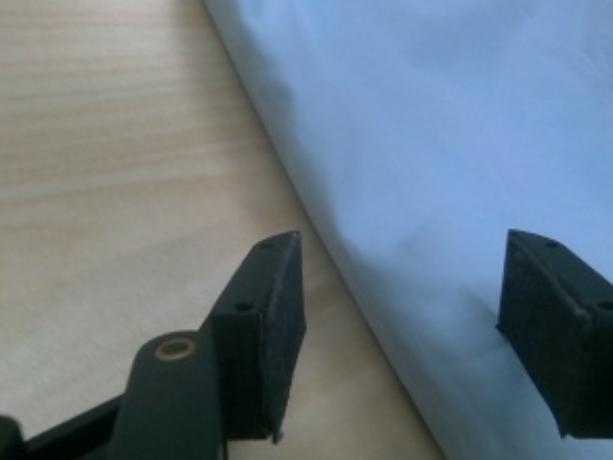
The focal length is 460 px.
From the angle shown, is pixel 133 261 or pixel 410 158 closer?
pixel 133 261

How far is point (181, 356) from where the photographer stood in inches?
2.62

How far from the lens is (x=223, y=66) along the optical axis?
0.165 metres

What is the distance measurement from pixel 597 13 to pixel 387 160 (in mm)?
244

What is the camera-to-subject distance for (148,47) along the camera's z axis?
0.158 meters

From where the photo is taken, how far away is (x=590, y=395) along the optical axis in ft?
0.224

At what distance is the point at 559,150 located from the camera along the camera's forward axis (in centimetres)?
20.5

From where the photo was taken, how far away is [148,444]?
53 mm

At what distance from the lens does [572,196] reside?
192mm

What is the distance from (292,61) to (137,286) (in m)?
0.089

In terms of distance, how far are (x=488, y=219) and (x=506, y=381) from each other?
71mm

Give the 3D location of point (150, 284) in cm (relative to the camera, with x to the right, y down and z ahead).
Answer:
(-3.9, 1.4, 12.1)

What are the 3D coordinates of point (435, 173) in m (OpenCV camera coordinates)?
(0.048, -0.021, 0.166)

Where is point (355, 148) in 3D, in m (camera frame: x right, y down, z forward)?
(0.017, -0.027, 0.152)

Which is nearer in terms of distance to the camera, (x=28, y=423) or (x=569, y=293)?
(x=569, y=293)

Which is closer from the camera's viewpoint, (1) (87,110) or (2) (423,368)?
(2) (423,368)

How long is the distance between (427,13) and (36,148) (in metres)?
0.165

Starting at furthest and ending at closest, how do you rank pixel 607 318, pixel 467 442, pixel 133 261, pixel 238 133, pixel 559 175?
pixel 559 175 > pixel 238 133 > pixel 133 261 > pixel 467 442 > pixel 607 318

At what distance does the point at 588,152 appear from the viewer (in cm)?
21.3

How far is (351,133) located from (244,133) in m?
0.036

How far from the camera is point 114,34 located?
156 mm

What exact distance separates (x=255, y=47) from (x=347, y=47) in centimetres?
4.2

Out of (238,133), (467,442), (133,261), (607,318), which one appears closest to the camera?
(607,318)
